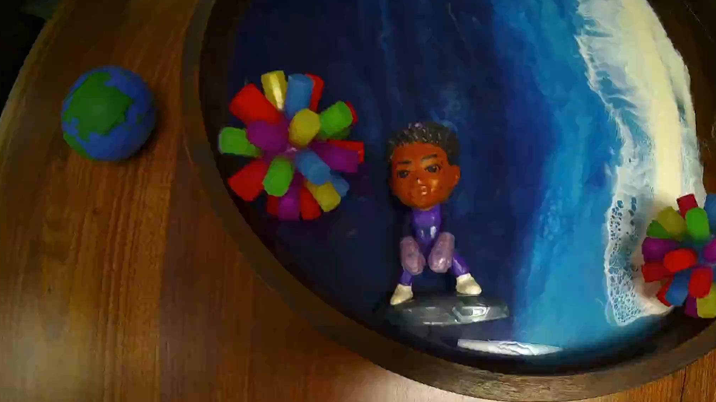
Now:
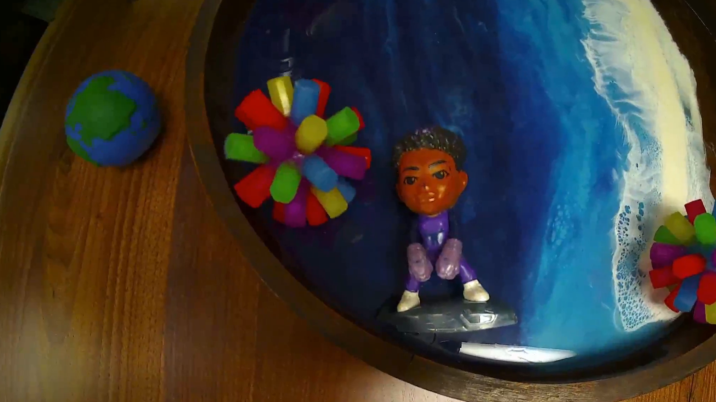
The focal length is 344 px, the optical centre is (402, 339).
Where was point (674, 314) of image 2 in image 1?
[665, 308]
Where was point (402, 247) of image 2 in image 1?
[395, 241]
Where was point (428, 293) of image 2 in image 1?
[420, 286]
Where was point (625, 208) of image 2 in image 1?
[618, 203]
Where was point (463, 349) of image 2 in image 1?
[456, 343]
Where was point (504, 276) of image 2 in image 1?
[498, 270]
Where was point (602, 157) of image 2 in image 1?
[595, 153]
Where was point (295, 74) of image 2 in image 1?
[289, 69]
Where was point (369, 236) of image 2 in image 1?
[363, 230]
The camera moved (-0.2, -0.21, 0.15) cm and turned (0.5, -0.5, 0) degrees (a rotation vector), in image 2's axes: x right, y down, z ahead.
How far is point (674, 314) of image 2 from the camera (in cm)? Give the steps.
Same point in image 1: (665, 308)
Lens distortion: too large to triangulate
Depth ≈ 21.4 cm
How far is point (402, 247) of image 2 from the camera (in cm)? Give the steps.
Same point in image 1: (395, 241)
Lens distortion: small
Without the rotation = (395, 241) rotated by (-0.5, 0.5, 0) degrees = (398, 244)
Shift in x = 398 − 402 = -4 px, too small to triangulate
Depth ≈ 21.0 cm
